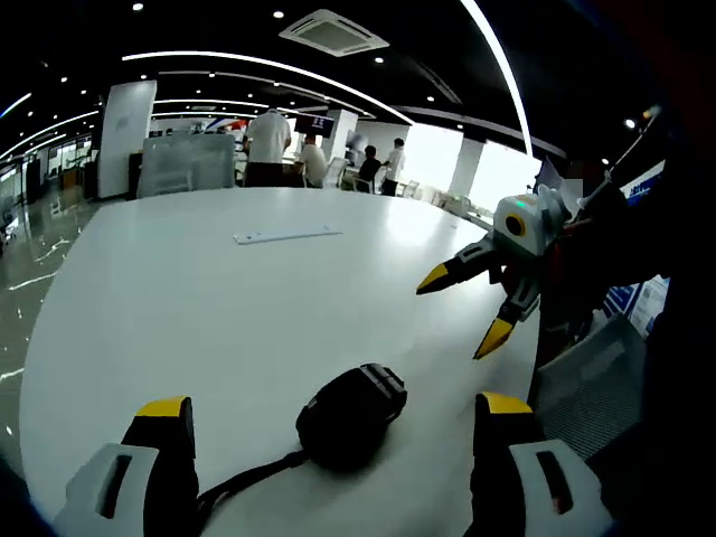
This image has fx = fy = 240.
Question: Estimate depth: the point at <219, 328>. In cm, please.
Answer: The camera is 25.8 centimetres from the point at <219, 328>.

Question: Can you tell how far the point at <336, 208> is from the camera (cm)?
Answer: I'd estimate 89.2 centimetres.

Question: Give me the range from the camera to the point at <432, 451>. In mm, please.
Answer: 177 millimetres, roughly.

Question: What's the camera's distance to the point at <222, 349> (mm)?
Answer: The camera is 233 millimetres from the point at <222, 349>.

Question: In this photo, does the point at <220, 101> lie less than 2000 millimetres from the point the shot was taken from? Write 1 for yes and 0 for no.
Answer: 0

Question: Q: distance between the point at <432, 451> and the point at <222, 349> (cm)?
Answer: 24.5 centimetres or so.

